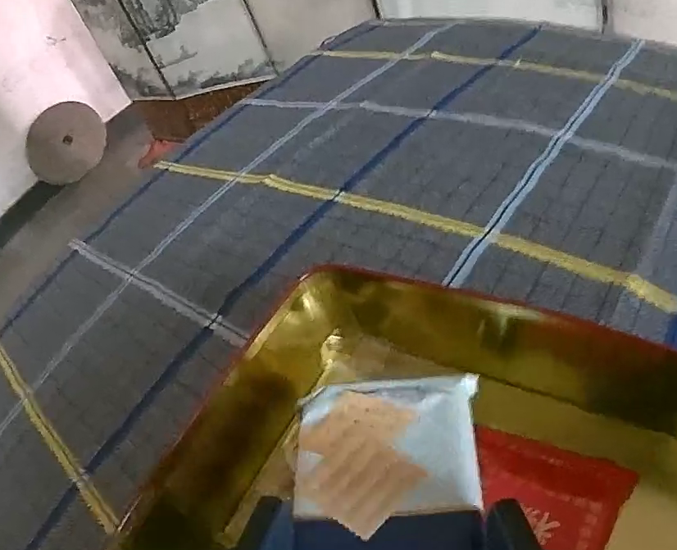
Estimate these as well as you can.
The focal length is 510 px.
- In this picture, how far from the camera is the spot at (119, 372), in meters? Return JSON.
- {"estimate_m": 0.261}
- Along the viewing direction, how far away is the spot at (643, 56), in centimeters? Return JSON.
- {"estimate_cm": 35.9}
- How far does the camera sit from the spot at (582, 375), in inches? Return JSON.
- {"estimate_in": 5.8}
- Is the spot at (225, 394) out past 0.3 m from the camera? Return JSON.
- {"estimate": false}
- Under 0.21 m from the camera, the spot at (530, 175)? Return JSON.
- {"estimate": false}
